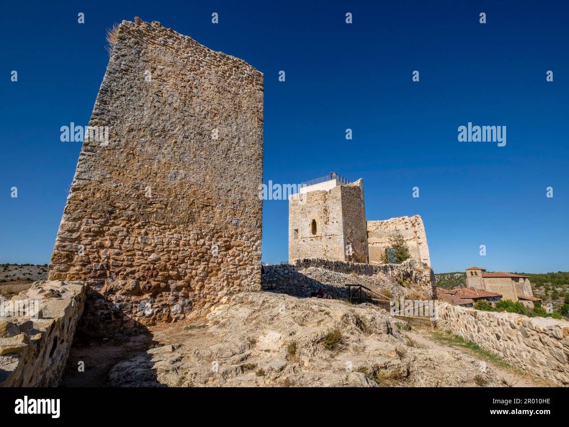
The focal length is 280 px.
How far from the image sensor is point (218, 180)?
6712 millimetres

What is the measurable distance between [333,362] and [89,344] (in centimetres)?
381

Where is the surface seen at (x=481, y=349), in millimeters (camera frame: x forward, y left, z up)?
(6428, -4433, -3051)

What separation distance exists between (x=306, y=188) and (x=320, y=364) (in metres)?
20.2

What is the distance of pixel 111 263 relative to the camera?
512cm

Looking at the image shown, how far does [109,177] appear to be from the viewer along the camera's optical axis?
5353 millimetres

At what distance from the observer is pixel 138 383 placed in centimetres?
293

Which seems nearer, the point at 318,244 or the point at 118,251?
the point at 118,251

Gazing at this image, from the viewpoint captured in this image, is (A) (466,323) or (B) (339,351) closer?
(B) (339,351)

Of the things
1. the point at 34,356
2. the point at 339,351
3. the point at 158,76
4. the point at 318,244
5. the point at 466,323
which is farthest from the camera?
the point at 318,244

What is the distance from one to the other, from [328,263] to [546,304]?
3633cm

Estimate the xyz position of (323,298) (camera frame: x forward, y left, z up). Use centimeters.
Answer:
(937, -130, -280)

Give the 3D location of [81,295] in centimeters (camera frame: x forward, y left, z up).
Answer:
(456, 326, -133)

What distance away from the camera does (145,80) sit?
6027 millimetres

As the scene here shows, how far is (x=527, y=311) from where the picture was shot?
22254 millimetres

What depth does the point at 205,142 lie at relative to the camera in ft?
21.9

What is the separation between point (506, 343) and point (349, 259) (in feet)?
45.0

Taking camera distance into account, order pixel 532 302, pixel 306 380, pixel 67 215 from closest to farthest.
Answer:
pixel 306 380 → pixel 67 215 → pixel 532 302

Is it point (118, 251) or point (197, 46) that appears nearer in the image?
point (118, 251)

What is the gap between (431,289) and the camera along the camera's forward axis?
845 inches

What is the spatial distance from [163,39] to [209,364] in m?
6.75

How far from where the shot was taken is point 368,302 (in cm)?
1106

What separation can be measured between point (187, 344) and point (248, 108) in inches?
227
